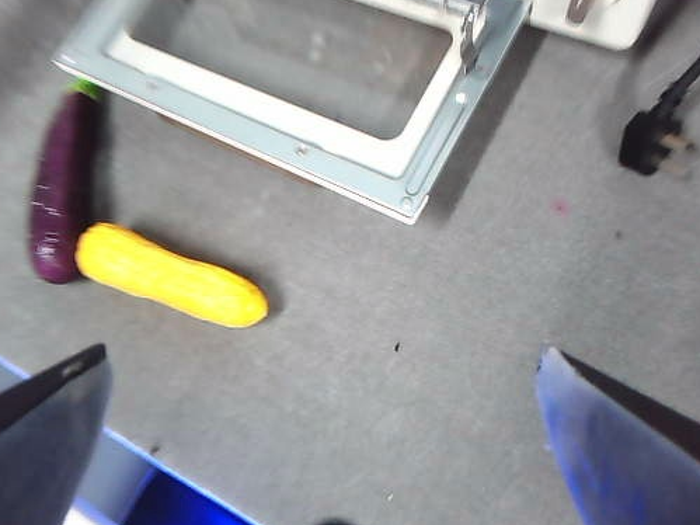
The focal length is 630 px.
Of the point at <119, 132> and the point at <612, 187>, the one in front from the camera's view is the point at <612, 187>.
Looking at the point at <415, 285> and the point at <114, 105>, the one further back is the point at <114, 105>.
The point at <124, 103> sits 48 centimeters from the camera.
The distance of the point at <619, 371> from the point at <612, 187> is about 11 centimeters.
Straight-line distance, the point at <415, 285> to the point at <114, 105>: 28 centimeters.
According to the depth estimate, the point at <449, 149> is 38 centimeters from the camera.
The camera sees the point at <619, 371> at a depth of 37 centimeters.
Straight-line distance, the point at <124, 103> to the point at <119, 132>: 3 centimeters.
